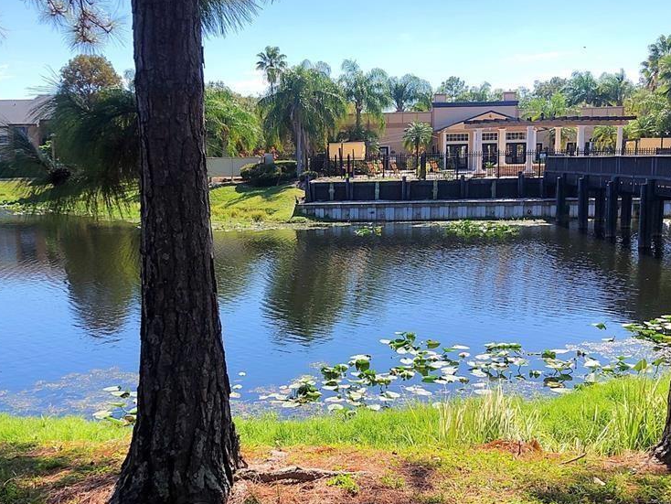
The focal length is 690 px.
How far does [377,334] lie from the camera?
1239 cm

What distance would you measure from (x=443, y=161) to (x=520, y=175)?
935 cm

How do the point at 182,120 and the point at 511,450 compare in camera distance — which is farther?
the point at 511,450

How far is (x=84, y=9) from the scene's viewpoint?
5.54m

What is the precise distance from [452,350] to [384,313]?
10.7 ft

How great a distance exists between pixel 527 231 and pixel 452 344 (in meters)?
18.4

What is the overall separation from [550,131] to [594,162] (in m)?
26.5

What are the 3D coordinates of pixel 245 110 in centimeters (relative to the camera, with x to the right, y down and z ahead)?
(-67, -105, 511)

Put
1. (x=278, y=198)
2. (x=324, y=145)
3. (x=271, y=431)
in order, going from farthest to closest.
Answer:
(x=324, y=145) > (x=278, y=198) > (x=271, y=431)

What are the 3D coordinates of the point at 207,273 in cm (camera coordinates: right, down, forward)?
(-65, 11, 346)

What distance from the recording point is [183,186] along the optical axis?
11.0 feet

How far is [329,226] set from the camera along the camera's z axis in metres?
30.5

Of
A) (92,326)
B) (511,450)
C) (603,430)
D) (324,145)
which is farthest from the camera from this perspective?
(324,145)

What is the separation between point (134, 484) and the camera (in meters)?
3.43

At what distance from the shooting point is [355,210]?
3288cm

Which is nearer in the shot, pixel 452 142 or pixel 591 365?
pixel 591 365

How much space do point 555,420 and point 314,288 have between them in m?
10.6

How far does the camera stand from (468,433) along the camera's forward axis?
19.1 ft

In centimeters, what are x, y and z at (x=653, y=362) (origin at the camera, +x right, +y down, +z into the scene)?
(457, 160, 1018)

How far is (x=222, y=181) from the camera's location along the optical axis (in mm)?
41567

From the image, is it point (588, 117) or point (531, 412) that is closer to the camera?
point (531, 412)

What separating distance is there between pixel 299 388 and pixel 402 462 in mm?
5098

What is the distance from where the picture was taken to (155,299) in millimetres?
3380
